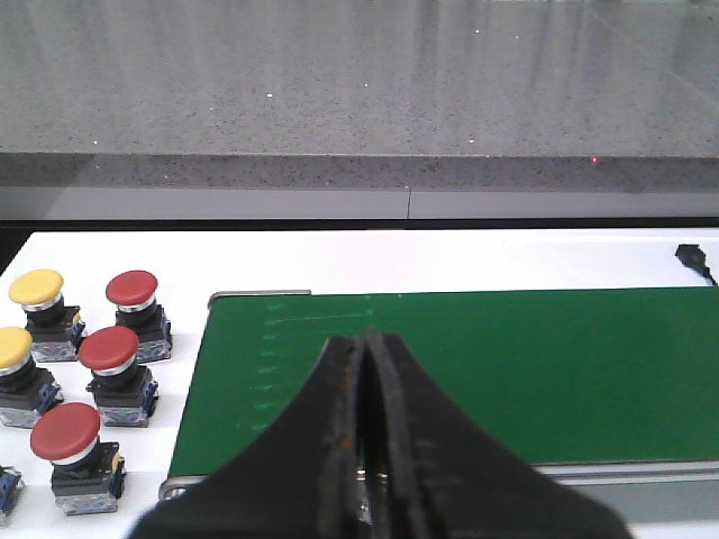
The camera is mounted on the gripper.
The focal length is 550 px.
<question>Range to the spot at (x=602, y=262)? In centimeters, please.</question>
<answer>Looks like 58.5 cm.</answer>
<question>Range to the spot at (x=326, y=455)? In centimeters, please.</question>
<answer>Looks like 6.7 cm.</answer>
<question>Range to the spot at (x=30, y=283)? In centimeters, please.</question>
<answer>Looks like 43.3 cm.</answer>
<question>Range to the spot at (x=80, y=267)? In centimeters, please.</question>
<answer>Looks like 56.4 cm.</answer>
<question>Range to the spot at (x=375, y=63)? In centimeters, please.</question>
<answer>Looks like 78.3 cm.</answer>
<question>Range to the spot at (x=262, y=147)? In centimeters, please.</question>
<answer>Looks like 57.6 cm.</answer>
